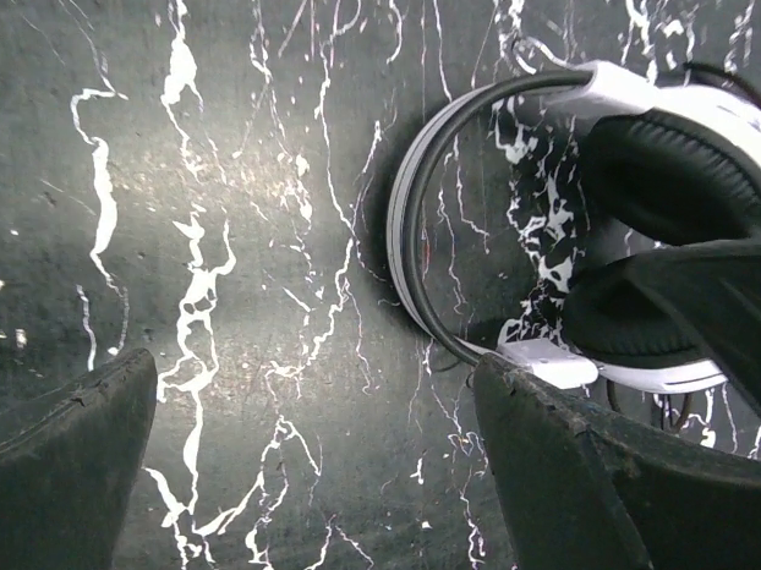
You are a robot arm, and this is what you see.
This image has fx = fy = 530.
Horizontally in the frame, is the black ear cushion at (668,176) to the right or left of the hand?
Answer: right
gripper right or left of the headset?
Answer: left
